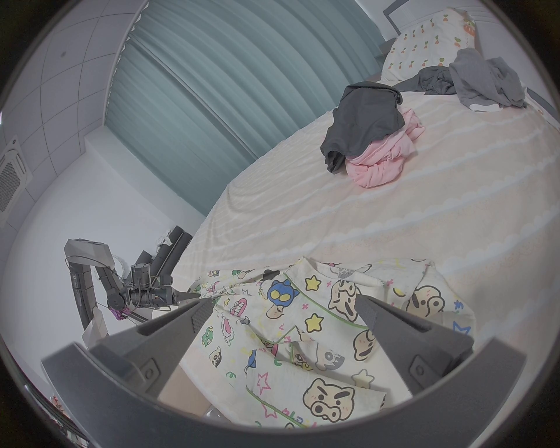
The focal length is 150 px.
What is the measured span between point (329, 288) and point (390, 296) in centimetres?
7.7

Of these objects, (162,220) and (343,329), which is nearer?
(343,329)

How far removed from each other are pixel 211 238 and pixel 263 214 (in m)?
0.388

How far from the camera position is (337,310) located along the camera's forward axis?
0.451ft

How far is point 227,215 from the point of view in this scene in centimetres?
76.3

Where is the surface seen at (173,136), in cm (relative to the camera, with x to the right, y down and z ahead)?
(-134.5, -111.3, 148.9)

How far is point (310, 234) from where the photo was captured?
27.8 cm

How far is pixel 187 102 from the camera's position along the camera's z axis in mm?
1178

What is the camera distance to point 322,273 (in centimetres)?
19.9

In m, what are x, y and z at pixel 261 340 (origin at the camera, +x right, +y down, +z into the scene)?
(-0.025, 0.165, 0.181)

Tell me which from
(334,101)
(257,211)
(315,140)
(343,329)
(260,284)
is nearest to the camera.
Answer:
(343,329)

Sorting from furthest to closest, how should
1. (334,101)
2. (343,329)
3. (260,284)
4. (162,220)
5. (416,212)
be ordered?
(162,220), (334,101), (260,284), (416,212), (343,329)

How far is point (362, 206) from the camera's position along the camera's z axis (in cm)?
23.4

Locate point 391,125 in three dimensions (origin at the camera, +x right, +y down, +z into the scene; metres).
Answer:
(0.201, -0.177, 0.201)

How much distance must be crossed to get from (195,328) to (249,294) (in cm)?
21.8

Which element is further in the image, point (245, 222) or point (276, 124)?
point (276, 124)

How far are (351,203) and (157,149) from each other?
2.573m

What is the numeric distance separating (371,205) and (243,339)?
11.69 inches

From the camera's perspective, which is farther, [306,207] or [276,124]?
[276,124]

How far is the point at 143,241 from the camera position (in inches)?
71.59

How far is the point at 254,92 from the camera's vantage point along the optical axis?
1093mm

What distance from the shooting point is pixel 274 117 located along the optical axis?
1.256m

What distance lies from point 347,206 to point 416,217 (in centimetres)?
11.9
